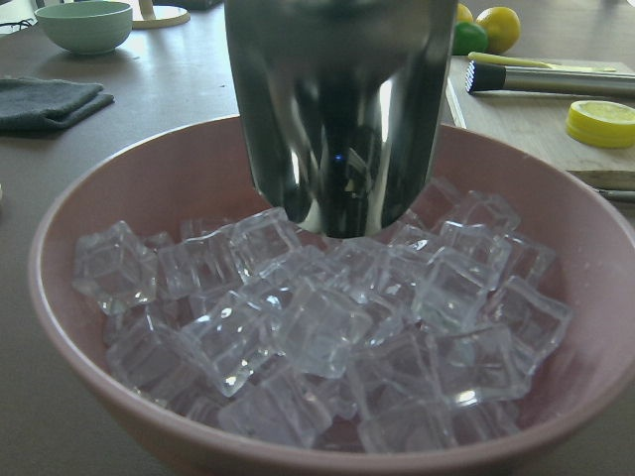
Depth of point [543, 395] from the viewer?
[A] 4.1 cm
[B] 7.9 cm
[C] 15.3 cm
[C]
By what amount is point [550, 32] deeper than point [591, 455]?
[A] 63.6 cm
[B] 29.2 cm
[A]
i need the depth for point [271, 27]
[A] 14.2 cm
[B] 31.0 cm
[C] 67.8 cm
[A]
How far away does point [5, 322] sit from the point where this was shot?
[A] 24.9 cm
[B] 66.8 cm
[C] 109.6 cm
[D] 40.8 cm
[A]
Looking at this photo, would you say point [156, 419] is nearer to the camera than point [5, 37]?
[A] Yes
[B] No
[A]
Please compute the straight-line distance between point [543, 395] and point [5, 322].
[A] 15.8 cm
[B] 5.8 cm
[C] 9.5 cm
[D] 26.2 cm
[D]
